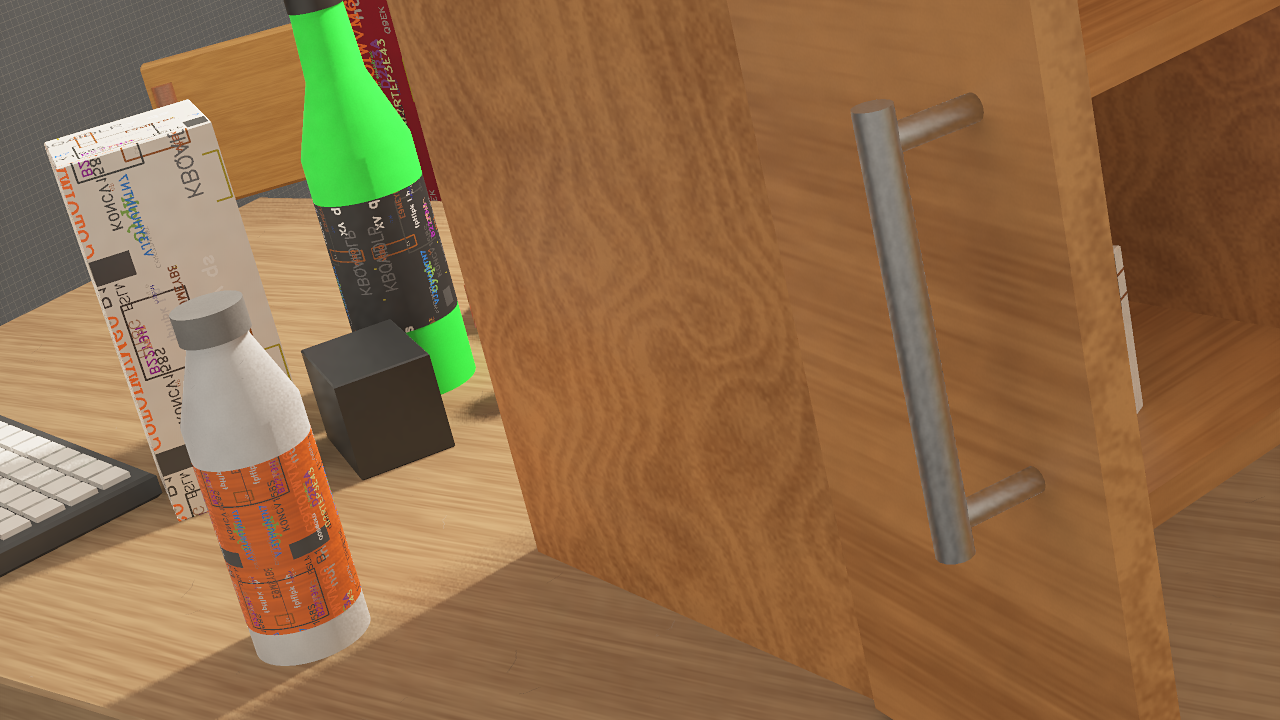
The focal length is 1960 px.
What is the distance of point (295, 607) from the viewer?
2.637 feet

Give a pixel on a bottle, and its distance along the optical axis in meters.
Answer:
[373, 196], 1.019 meters

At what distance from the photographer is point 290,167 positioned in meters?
2.652

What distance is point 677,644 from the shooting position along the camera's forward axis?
2.491ft

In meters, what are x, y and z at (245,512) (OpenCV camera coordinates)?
(-0.159, 0.061, 0.788)

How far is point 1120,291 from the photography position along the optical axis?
79.8 cm

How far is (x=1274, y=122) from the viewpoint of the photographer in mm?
823

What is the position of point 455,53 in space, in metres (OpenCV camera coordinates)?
(-0.070, -0.116, 0.745)

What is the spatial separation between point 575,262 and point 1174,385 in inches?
10.84

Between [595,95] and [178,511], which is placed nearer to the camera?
[595,95]

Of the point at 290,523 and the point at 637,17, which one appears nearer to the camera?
the point at 637,17

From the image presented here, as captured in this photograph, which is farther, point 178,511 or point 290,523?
point 178,511

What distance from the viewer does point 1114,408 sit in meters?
0.507

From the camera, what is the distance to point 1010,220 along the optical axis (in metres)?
0.504

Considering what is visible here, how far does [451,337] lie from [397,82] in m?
0.568

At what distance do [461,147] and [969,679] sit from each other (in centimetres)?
29.7

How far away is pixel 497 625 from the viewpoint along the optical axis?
806 mm

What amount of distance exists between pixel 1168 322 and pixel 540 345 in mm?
304
